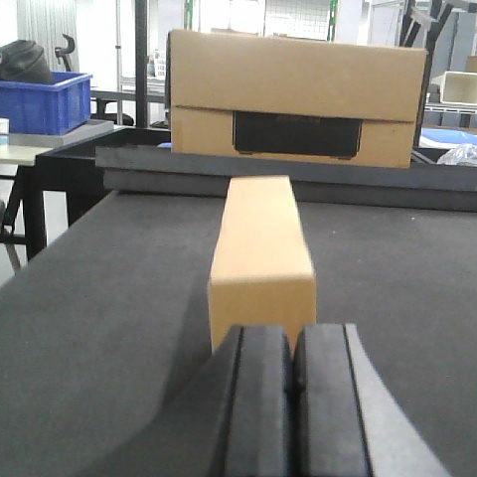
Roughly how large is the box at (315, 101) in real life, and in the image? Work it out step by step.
Actual size ~ 46.5 cm
Edge pixels: (171, 90), (417, 109)
Apparent size = sqrt((417 - 171)**2 + (109 - 90)**2) = 247 px
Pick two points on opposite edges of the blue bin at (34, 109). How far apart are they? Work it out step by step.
Actual size ~ 15.3 cm
Edge pixels: (34, 83), (34, 133)
Apparent size = 133 - 83 = 50 px
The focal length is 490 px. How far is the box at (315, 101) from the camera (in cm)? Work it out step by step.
Distance = focal length * actual size / apparent size = 490 * 46.5 / 247 = 92.2 cm
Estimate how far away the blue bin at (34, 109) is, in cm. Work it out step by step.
Distance = focal length * actual size / apparent size = 490 * 15.3 / 50 = 149.9 cm
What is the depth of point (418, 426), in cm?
37.3
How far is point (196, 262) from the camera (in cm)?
64.3
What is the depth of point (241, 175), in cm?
91.6
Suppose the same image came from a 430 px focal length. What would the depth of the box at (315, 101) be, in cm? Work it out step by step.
Distance = focal length * actual size / apparent size = 430 * 46.5 / 247 = 81.0 cm
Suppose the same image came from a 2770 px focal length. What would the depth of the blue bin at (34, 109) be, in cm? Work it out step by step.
Distance = focal length * actual size / apparent size = 2770 * 15.3 / 50 = 847.6 cm
